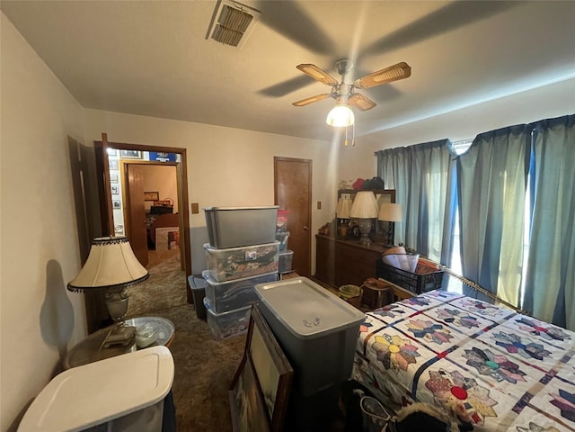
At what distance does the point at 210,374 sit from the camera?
1814 millimetres

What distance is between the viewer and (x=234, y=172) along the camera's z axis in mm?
3029

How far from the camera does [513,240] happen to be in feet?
6.45

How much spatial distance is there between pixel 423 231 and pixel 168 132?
3.26 metres

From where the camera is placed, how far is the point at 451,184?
7.87 ft

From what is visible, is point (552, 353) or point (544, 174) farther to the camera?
point (544, 174)

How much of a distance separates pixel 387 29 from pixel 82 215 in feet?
9.06

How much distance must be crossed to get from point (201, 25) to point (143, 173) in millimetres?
5744

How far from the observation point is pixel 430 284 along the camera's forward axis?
2.16m

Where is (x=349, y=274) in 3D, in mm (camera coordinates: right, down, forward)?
(854, 805, 3037)

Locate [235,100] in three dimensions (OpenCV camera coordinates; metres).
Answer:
(-0.48, -1.08, 2.08)

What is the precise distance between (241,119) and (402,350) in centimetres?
261

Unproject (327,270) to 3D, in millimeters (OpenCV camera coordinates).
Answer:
(646, 879, 3588)

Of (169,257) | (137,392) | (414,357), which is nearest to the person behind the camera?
(137,392)

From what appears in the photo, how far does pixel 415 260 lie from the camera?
223 cm

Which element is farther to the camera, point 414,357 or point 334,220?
point 334,220

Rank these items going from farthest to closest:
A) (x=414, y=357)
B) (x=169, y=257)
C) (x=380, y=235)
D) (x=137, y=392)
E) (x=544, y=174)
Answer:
(x=169, y=257)
(x=380, y=235)
(x=544, y=174)
(x=414, y=357)
(x=137, y=392)

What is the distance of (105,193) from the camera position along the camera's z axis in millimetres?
2084

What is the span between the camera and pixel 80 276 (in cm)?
119

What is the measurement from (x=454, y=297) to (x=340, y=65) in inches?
70.6

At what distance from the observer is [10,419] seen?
83 centimetres

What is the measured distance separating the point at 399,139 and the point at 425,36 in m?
1.87

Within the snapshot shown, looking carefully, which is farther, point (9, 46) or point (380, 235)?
point (380, 235)
